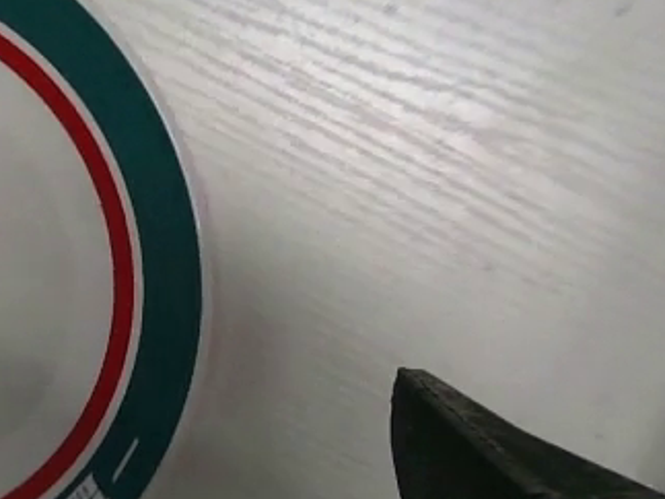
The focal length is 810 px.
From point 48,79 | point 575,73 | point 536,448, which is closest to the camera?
point 536,448

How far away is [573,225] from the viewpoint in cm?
22.7

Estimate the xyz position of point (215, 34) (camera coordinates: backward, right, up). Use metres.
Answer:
(-0.213, -0.031, 0.056)

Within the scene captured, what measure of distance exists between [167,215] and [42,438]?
71mm

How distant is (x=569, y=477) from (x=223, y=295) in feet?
0.452

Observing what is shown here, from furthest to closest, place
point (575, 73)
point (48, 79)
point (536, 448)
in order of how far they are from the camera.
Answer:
point (575, 73), point (48, 79), point (536, 448)

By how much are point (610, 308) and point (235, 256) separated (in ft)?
0.331

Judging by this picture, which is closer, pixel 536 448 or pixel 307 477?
pixel 536 448

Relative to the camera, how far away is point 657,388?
23.3 cm

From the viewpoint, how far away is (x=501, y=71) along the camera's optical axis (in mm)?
221

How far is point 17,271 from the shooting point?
207 millimetres

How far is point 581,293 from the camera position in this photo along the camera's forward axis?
0.751 feet

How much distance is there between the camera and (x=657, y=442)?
235 mm

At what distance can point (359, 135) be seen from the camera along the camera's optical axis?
219 mm

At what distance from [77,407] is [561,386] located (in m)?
0.132

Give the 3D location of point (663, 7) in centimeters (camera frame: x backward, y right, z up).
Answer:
(-22.4, 8.2, 6.1)

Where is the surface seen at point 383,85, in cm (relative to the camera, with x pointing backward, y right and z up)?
(-21.9, 1.3, 4.2)

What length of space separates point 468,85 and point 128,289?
103 millimetres

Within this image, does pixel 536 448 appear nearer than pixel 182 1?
Yes

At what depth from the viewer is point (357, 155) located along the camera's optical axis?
0.220m

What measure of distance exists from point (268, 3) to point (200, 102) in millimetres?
31

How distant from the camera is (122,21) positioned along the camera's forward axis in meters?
0.211

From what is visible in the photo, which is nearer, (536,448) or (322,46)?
(536,448)
